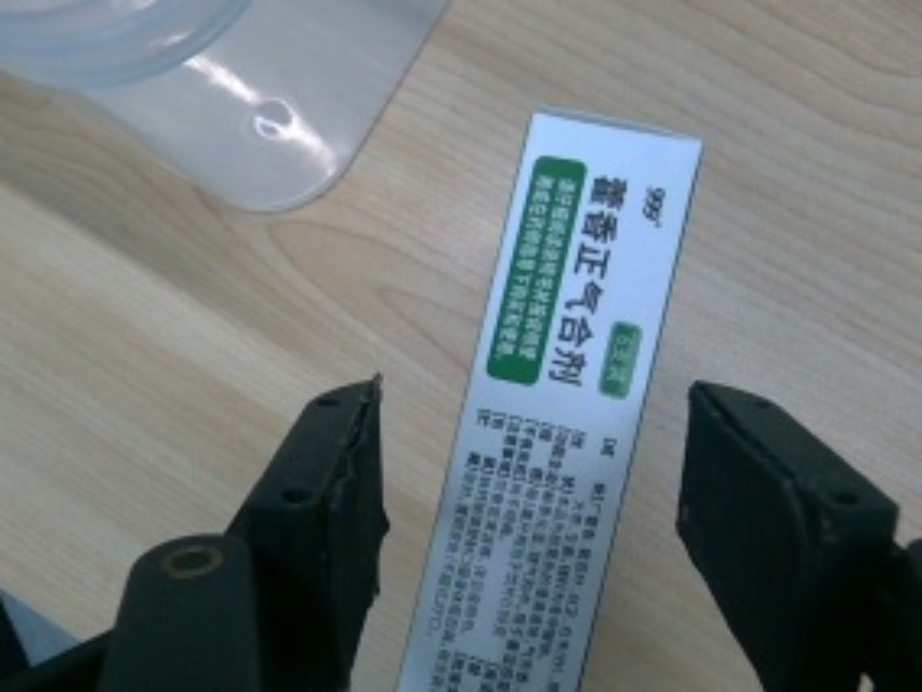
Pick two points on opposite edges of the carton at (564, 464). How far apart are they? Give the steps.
Actual size ≈ 2.6 cm
Edges: (456, 439), (627, 479)
Apparent size = √((627 − 456)² + (479 − 439)²) = 176 px
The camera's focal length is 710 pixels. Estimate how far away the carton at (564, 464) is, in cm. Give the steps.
Depth = focal length × actual size ÷ apparent size = 710 × 2.6 ÷ 176 = 10.5 cm
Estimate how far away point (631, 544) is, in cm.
20.0
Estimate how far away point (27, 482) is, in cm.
21.1
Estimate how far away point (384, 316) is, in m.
0.21
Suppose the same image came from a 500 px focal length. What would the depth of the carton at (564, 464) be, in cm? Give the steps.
Depth = focal length × actual size ÷ apparent size = 500 × 2.6 ÷ 176 = 7.4 cm
